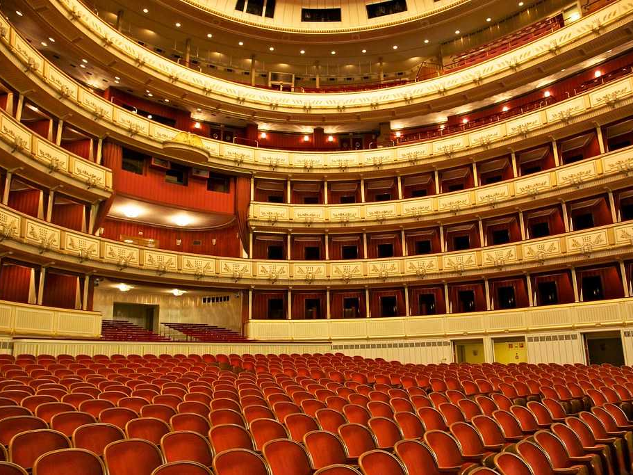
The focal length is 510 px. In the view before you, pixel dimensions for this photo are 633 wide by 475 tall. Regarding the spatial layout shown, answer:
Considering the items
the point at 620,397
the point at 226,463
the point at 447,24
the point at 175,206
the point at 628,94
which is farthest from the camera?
the point at 447,24

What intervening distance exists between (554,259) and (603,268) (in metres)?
1.57

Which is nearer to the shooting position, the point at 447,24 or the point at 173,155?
the point at 173,155

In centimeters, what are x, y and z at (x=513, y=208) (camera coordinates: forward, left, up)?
(1570, -603, 87)

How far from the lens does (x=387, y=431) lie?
4223 mm

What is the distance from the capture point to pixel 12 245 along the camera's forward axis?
10285 millimetres

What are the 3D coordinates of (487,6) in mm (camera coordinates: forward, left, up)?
(18207, -6079, 8205)

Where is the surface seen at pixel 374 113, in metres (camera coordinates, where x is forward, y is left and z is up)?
(18.61, -2.12, 4.52)

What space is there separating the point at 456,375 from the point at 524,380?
1201mm

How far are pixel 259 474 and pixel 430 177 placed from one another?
16.6 metres

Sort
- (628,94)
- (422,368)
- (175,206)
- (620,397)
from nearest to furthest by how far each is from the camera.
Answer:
(620,397)
(422,368)
(628,94)
(175,206)

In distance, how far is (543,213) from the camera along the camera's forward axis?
52.8 ft

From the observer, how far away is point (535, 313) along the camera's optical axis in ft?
45.8

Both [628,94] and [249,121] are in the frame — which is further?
[249,121]

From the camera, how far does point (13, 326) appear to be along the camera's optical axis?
982cm

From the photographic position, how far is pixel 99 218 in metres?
14.2

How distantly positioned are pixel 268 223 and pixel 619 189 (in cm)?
1049

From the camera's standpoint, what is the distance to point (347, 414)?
15.9ft

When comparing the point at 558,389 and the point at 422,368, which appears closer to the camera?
the point at 558,389

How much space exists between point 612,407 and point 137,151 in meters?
14.4

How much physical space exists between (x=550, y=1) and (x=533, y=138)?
241 inches

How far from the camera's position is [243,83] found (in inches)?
731

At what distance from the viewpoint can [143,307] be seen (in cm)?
1775
